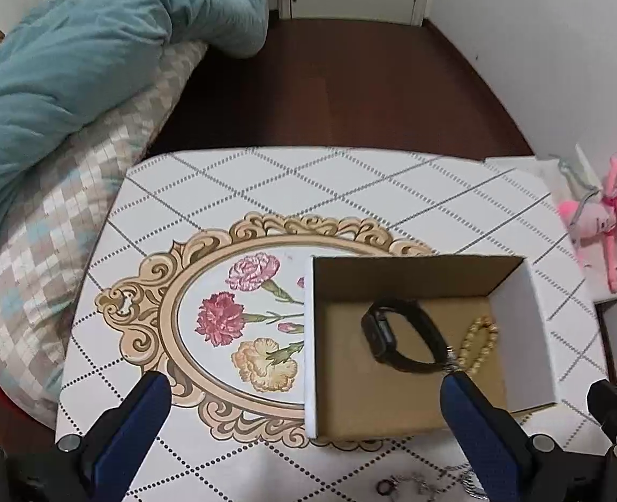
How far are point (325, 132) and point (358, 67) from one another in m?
0.547

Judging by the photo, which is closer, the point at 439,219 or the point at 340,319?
the point at 340,319

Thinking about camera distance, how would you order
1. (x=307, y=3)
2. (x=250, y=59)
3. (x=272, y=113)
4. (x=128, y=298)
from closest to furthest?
(x=128, y=298) → (x=272, y=113) → (x=250, y=59) → (x=307, y=3)

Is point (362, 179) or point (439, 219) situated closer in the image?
point (439, 219)

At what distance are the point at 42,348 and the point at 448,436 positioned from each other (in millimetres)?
399

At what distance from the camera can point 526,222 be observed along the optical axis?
330 millimetres

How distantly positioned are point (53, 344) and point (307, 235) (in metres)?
0.299

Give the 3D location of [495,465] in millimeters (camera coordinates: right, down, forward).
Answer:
(49, 54, 62)

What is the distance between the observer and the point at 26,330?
242mm

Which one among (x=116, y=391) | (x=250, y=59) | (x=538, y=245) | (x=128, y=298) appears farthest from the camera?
(x=250, y=59)

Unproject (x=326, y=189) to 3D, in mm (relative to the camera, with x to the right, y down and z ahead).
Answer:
(20, -66, 346)

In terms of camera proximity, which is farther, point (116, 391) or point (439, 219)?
point (439, 219)

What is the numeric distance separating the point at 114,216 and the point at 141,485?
0.283m

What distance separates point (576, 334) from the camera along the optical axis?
255 millimetres

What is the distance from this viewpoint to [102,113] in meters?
0.403

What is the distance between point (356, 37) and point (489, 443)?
1.976 m

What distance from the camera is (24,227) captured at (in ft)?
0.922

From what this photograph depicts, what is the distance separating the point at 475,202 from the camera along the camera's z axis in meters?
0.341

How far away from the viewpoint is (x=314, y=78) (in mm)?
1288

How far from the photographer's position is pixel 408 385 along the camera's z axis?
9.40 inches

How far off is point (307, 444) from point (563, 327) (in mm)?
281

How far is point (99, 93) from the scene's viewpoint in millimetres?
350

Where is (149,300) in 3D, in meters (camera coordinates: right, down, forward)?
(-0.149, 0.044, 0.279)
